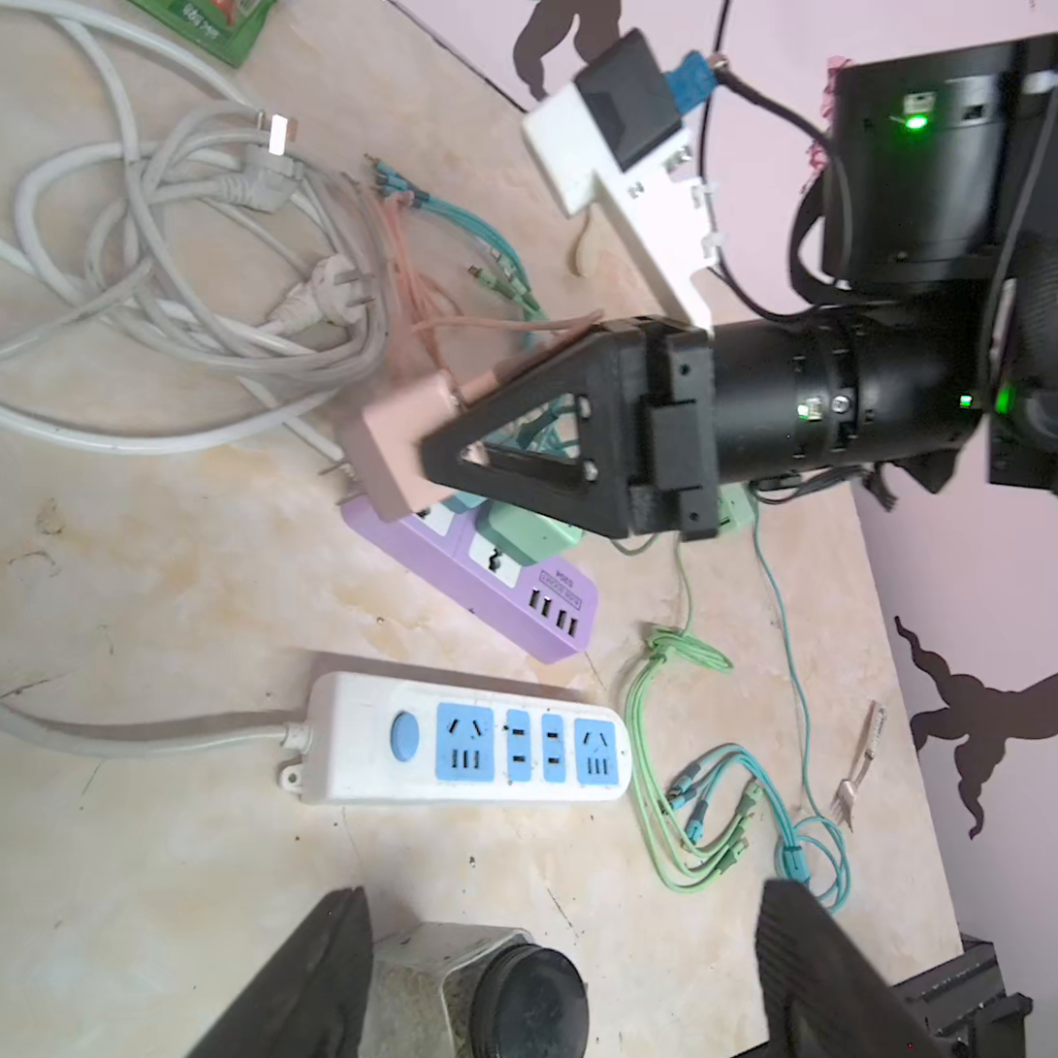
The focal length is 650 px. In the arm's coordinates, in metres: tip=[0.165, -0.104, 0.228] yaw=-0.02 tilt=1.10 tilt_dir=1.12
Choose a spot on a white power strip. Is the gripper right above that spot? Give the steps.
White power strip: pixel (410, 741)
Spot straight below the gripper: (175, 924)
Error right in the picture ≈ 0.074 m
Error up in the picture ≈ 0.067 m
Picture right, in the arm's axes = (cos(yaw), sin(yaw)) = (cos(-0.02), sin(-0.02)) = (1.000, -0.020)
Picture up, in the arm's axes = (-sin(yaw), cos(yaw)) = (0.020, 1.000)
Move = error right × picture right + error up × picture up = 0.074 × (1.000, -0.020) + 0.067 × (0.020, 1.000) = (0.075, 0.066) m
New position = tip + move = (0.165, -0.104) + (0.075, 0.066) = (0.240, -0.038) m
Distance to move = √(0.075² + 0.066²) = 0.100 m
Lined up (within 0.02 m)? 0.100 ≥ 0.02, so no
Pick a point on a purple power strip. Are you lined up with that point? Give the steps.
Purple power strip: pixel (533, 603)
Spot straight below the gripper: (175, 924)
Error right in the picture ≈ 0.146 m
Error up in the picture ≈ 0.152 m
Picture right, in the arm's axes = (cos(yaw), sin(yaw)) = (cos(-0.02), sin(-0.02)) = (1.000, -0.020)
Picture up, in the arm's axes = (-sin(yaw), cos(yaw)) = (0.020, 1.000)
Move = error right × picture right + error up × picture up = 0.146 × (1.000, -0.020) + 0.152 × (0.020, 1.000) = (0.149, 0.149) m
New position = tip + move = (0.165, -0.104) + (0.149, 0.149) = (0.314, 0.045) m
Distance to move = √(0.149² + 0.149²) = 0.211 m
Lined up (within 0.02 m)? 0.211 ≥ 0.02, so no
